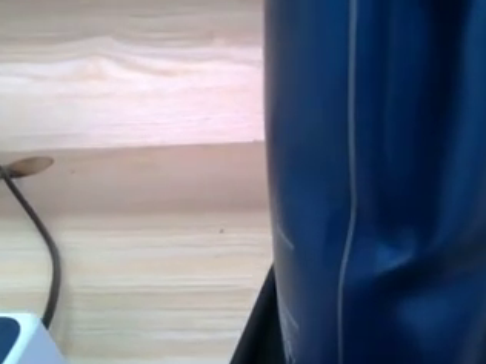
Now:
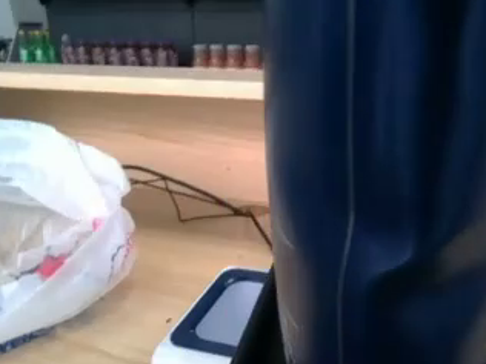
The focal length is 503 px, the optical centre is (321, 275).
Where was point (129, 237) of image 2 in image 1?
out of view
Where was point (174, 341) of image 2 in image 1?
out of view
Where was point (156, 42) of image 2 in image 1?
out of view
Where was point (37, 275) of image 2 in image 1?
out of view
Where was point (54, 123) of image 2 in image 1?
out of view
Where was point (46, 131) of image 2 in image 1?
out of view
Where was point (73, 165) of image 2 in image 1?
out of view
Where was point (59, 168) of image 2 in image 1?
out of view
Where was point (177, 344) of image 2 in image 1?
out of view
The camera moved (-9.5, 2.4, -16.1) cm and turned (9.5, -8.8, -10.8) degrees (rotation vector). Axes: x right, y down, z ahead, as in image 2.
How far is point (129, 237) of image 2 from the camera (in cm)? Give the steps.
In image 1: out of view, so can't triangulate
Estimated depth ≈ 48.4 cm
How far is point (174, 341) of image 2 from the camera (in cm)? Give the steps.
In image 1: out of view, so can't triangulate
Estimated depth ≈ 31.8 cm
